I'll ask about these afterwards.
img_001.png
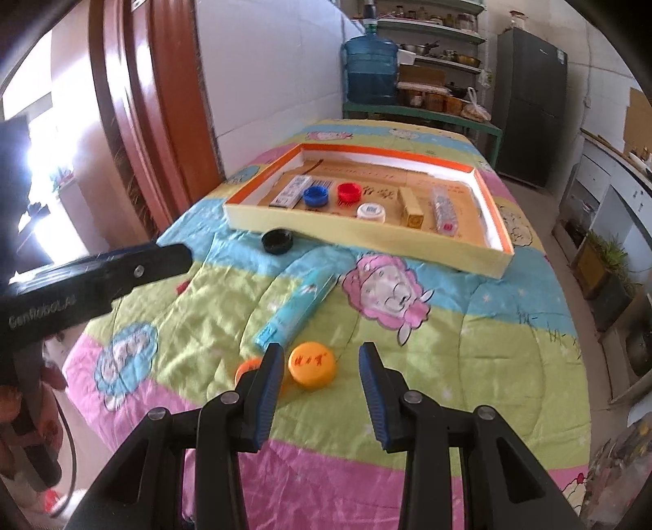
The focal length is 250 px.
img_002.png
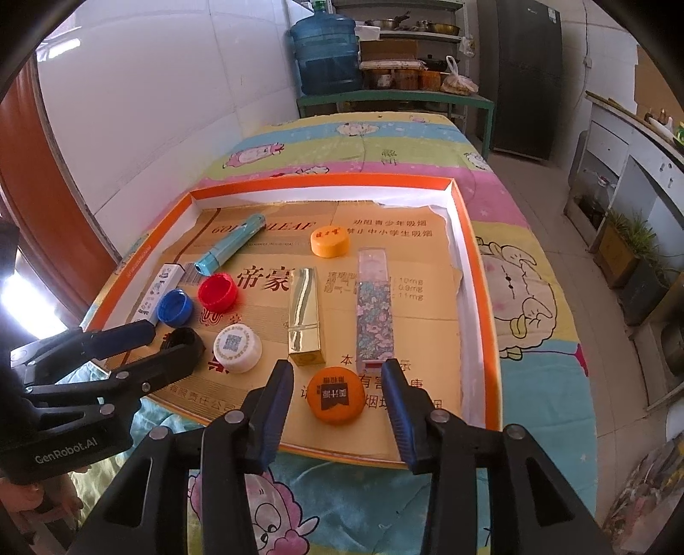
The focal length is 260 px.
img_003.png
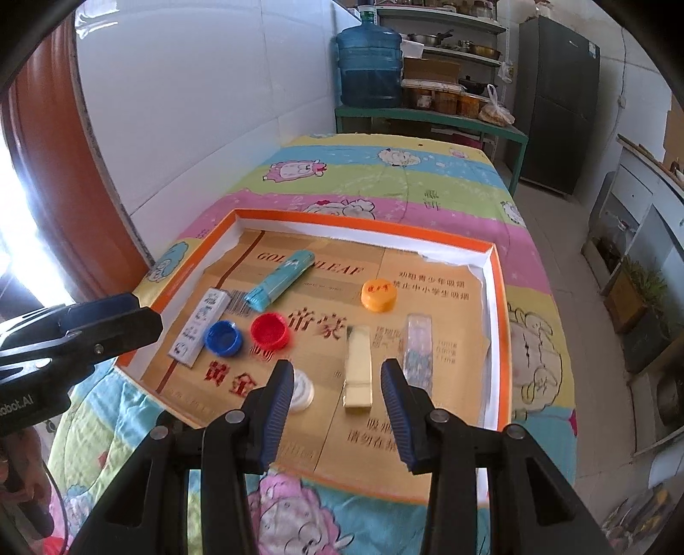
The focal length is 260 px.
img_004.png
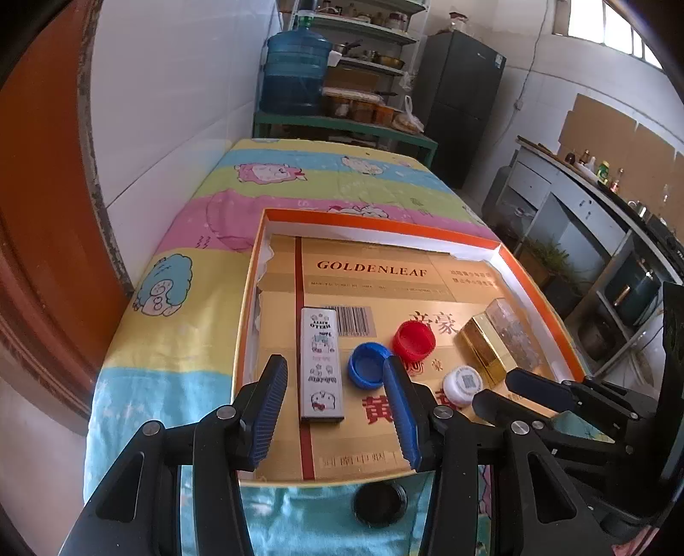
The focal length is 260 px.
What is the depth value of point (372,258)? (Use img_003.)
26.0 cm
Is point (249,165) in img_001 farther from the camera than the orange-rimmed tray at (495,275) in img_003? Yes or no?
yes
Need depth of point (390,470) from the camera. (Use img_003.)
13.9 cm
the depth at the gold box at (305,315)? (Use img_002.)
14.7 cm
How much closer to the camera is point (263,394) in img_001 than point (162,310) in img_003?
12.8 cm
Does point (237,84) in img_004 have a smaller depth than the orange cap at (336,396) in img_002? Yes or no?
no
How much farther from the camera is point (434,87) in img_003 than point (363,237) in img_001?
51.8 cm
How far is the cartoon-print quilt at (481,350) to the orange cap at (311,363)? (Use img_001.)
12.4 cm
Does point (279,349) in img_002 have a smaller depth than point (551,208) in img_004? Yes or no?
yes
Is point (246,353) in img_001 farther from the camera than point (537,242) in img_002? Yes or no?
no
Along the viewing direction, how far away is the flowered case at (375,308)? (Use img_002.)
14.2 cm
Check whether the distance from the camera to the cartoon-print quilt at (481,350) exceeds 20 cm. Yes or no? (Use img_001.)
no
